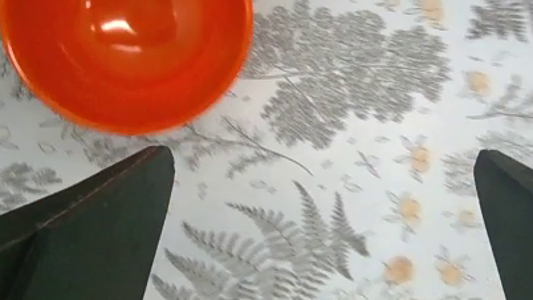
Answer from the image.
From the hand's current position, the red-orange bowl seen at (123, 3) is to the left.
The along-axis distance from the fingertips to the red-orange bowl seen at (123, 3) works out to 13 centimetres.
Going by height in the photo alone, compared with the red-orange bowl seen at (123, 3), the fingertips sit lower.
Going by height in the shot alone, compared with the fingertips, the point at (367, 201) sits lower.
